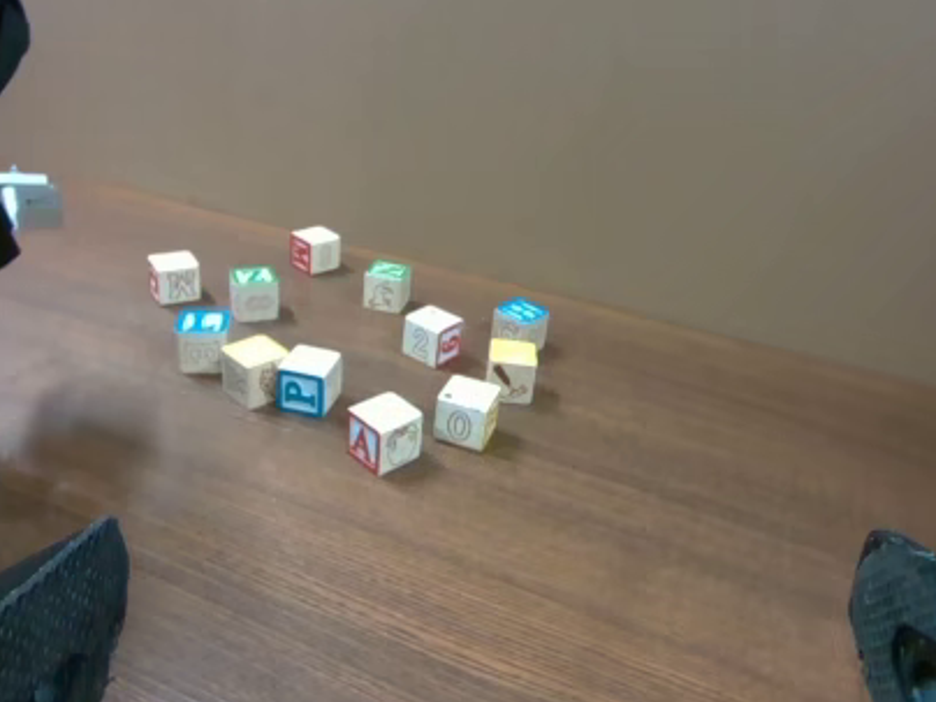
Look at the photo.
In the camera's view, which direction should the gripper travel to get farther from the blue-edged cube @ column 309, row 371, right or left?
right
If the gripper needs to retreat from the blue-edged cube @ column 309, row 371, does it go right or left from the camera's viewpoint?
right
